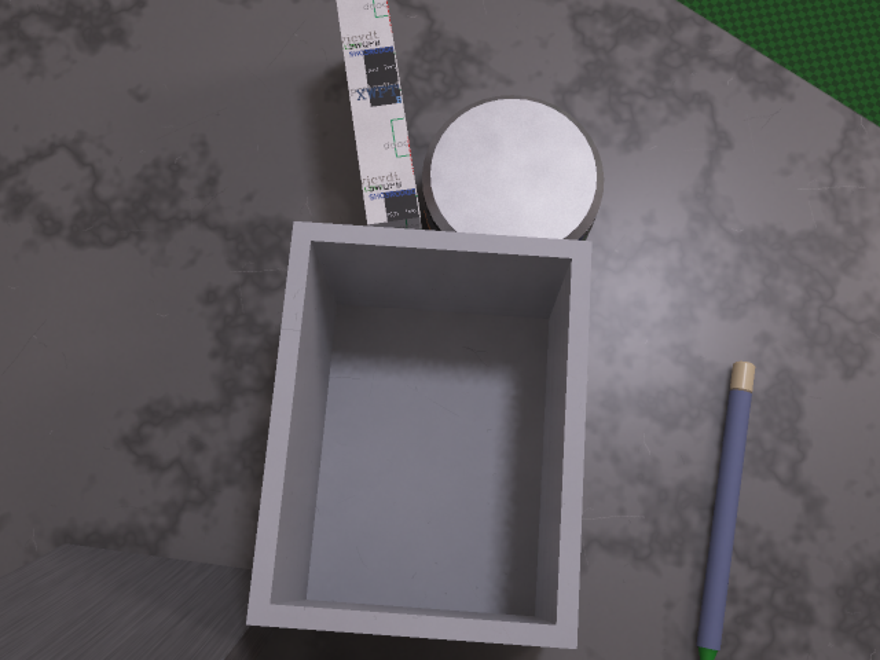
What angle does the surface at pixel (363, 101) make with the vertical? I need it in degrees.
90
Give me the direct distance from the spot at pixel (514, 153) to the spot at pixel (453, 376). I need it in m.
0.11
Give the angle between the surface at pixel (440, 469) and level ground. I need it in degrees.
0
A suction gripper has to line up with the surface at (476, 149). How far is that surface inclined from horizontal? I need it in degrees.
0
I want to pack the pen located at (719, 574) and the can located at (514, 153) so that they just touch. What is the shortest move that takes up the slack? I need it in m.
0.09
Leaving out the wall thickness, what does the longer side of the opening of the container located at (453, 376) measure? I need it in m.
0.14
